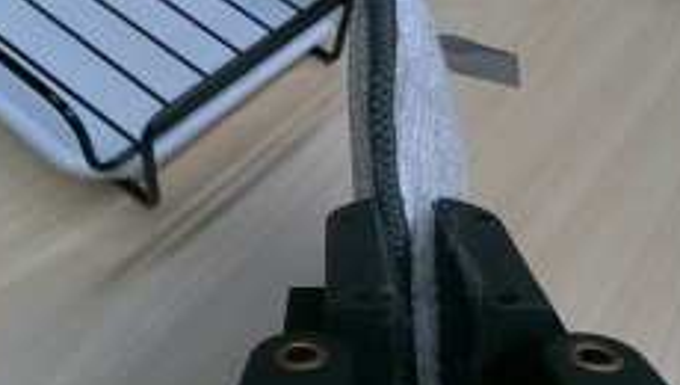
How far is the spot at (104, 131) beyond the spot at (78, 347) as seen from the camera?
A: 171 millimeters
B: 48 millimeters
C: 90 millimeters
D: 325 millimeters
B
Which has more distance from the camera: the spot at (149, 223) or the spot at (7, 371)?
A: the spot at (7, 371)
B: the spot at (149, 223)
B
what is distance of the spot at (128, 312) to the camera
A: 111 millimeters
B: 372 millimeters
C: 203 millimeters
C
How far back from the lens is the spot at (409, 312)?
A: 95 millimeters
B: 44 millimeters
A
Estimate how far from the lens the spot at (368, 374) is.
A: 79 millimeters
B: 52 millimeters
A
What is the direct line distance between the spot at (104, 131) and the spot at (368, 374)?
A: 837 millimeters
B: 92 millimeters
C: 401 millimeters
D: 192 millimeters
D
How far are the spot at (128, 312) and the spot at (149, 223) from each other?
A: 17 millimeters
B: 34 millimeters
B
